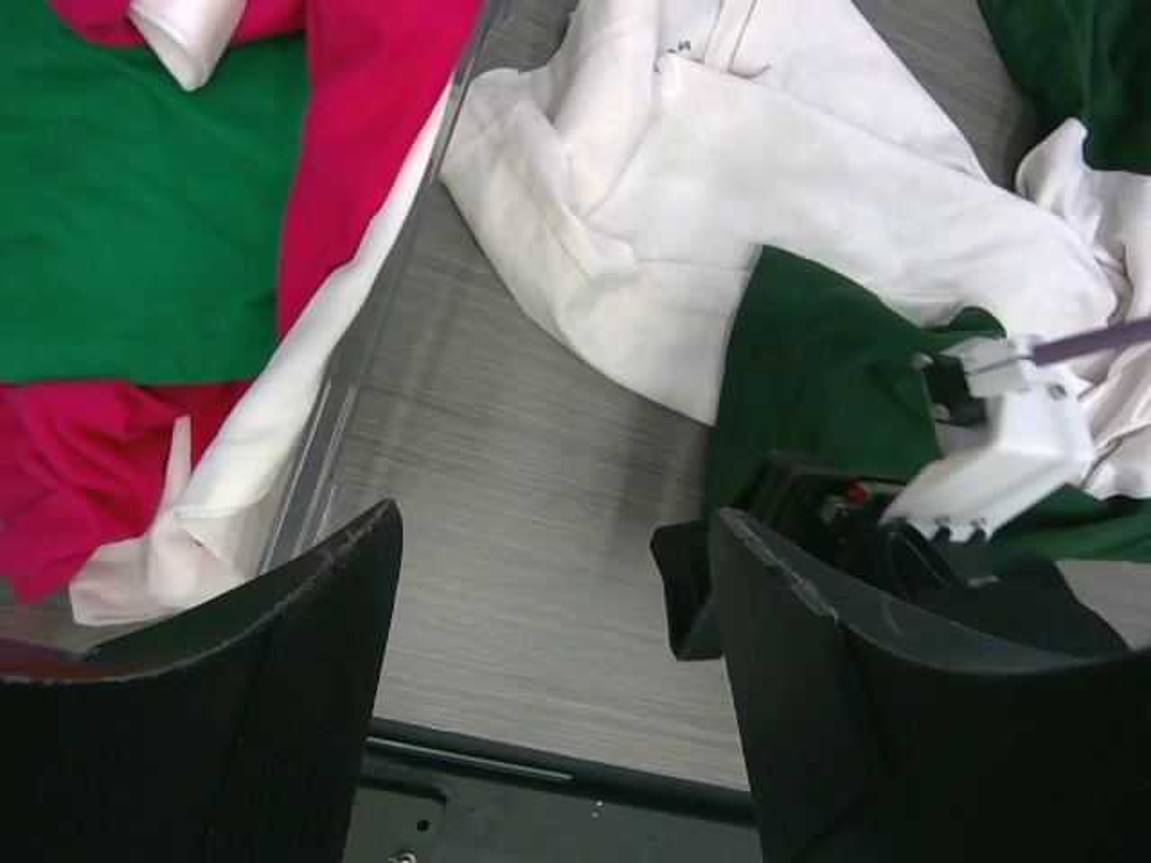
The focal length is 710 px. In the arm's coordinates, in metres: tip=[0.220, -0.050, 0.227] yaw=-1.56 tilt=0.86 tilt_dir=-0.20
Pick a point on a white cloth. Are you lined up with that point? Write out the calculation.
White cloth: pixel (693, 133)
Spot straight below the gripper: (466, 452)
Offset right in the image: about 0.119 m
Offset up in the image: about 0.168 m
Image right, in the arm's axes = (cos(yaw), sin(yaw)) = (cos(-1.56), sin(-1.56)) = (0.011, -1.000)
Image up, in the arm's axes = (-sin(yaw), cos(yaw)) = (1.000, 0.011)
Move = offset right * image right + offset up * image up = 0.119 * (0.011, -1.000) + 0.168 * (1.000, 0.011) = (0.169, -0.117) m
New position = tip + move = (0.220, -0.050) + (0.169, -0.117) = (0.389, -0.167) m
Length of the move = sqrt(0.169^2 + (-0.117)^2) = 0.206 m
Lined up (within 0.02 m)? 0.206 >= 0.02, so no
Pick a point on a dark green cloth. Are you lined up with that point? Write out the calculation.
Dark green cloth: pixel (146, 187)
Spot straight below the gripper: (466, 452)
Offset right in the image: about -0.131 m
Offset up in the image: about 0.111 m
Image right, in the arm's axes = (cos(yaw), sin(yaw)) = (cos(-1.56), sin(-1.56)) = (0.011, -1.000)
Image up, in the arm's axes = (-sin(yaw), cos(yaw)) = (1.000, 0.011)
Move = offset right * image right + offset up * image up = -0.131 * (0.011, -1.000) + 0.111 * (1.000, 0.011) = (0.110, 0.132) m
New position = tip + move = (0.220, -0.050) + (0.110, 0.132) = (0.330, 0.082) m
Length of the move = sqrt(0.110^2 + 0.132^2) = 0.172 m
Lined up (within 0.02 m)? 0.172 >= 0.02, so no
